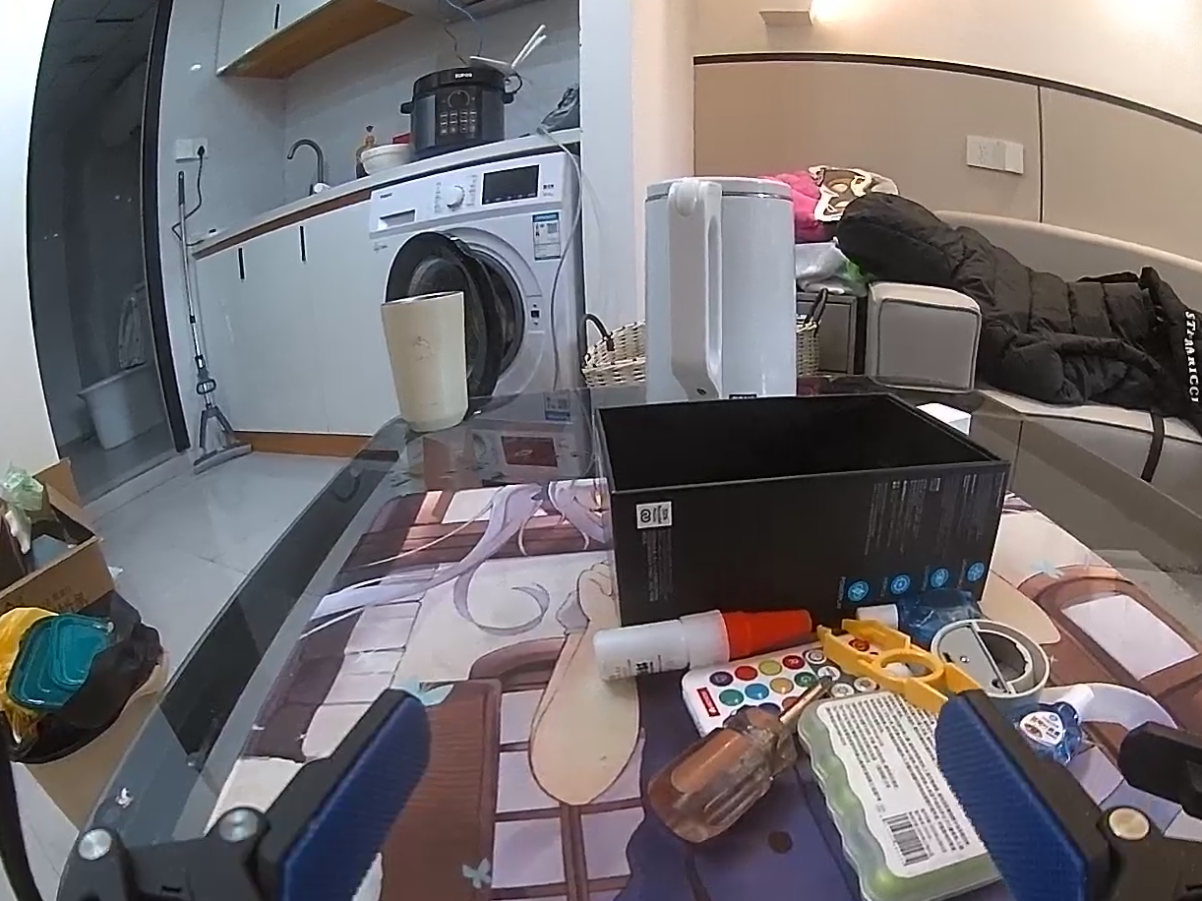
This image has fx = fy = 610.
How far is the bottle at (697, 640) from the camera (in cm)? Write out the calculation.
Actual size ~ 8.6 cm
Opposite edges: (596, 658), (811, 620)
Apparent size = sqrt((811 - 596)**2 + (658 - 620)**2) = 218 px
Distance = focal length * actual size / apparent size = 610 * 8.6 / 218 = 24.1 cm
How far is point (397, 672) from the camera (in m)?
0.230
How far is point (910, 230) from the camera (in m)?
1.074
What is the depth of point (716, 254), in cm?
44.5
